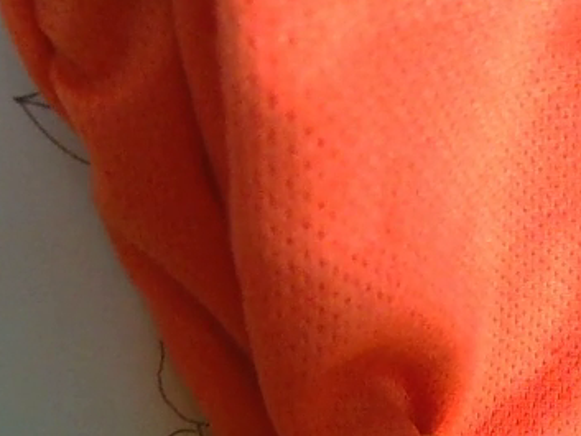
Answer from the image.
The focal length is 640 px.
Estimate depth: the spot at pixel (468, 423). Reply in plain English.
Roughly 8.8cm from the viewpoint.
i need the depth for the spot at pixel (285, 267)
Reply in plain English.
I'd estimate 6.7cm.
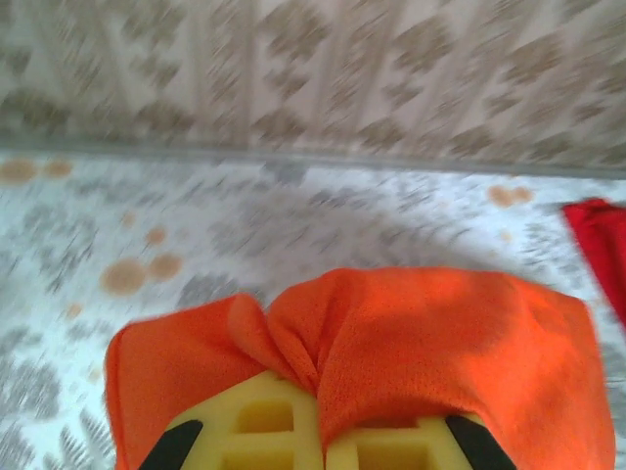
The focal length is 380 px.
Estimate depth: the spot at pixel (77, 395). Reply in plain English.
Roughly 33.1cm from the viewpoint.
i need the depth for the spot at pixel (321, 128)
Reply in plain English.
I'd estimate 50.6cm.
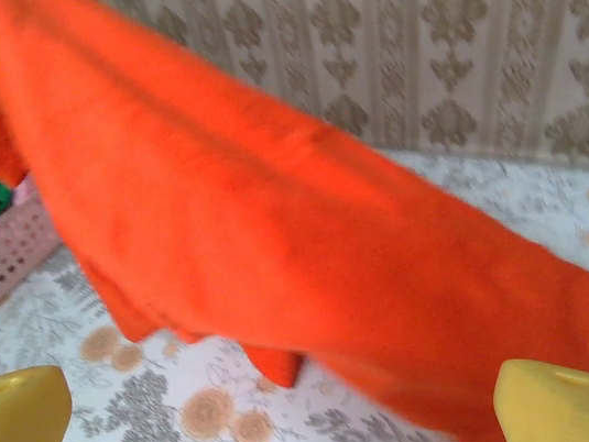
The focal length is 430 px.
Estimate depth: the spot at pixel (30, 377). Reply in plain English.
Roughly 8.1cm from the viewpoint.
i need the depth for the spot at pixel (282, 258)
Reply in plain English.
I'd estimate 20.9cm.
